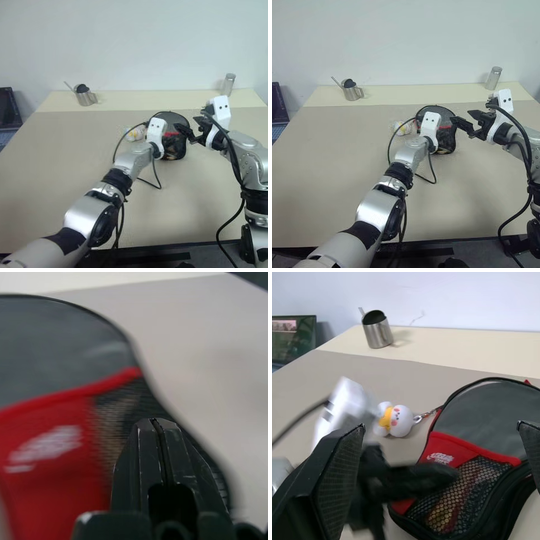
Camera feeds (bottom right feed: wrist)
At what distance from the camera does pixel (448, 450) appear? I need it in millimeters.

about 295 mm

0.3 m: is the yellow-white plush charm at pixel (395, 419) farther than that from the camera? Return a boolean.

true

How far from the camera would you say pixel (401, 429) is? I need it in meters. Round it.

about 0.37 m

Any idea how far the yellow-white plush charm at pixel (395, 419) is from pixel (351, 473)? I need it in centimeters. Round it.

about 27 cm

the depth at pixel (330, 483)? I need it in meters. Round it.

about 0.07 m

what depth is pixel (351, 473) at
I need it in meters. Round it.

about 0.09 m

